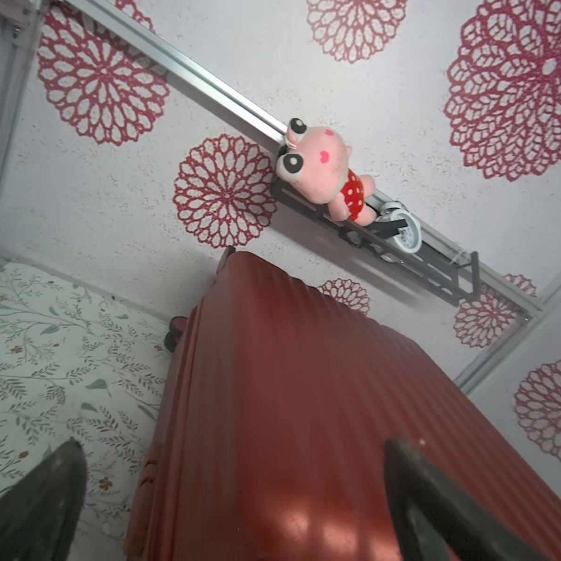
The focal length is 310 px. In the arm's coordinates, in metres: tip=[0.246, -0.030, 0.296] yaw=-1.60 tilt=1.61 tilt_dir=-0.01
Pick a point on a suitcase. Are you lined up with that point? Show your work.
Suitcase: pixel (293, 386)
Going straight down, the gripper lands: below the image
Error right in the image ≈ 0.077 m
Error up in the image ≈ 0.123 m
Image right, in the arm's axes = (cos(yaw), sin(yaw)) = (cos(-1.60), sin(-1.60)) = (-0.029, -1.000)
Image up, in the arm's axes = (-sin(yaw), cos(yaw)) = (1.000, -0.029)
Move = error right × image right + error up × image up = 0.077 × (-0.029, -1.000) + 0.123 × (1.000, -0.029) = (0.121, -0.081) m
New position = tip + move = (0.246, -0.030) + (0.121, -0.081) = (0.367, -0.111) m
Length of the move = √(0.121² + (-0.081)²) = 0.146 m
Lined up (within 0.02 m)? 0.146 ≥ 0.02, so no
